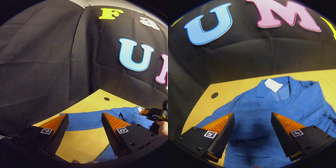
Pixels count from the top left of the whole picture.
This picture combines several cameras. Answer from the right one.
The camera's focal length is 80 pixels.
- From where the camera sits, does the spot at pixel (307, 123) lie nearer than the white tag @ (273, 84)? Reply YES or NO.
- YES
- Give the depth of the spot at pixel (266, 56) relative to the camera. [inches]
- 15.3in
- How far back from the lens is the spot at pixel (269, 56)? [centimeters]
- 38.7cm
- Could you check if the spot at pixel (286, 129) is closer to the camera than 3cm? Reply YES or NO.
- NO
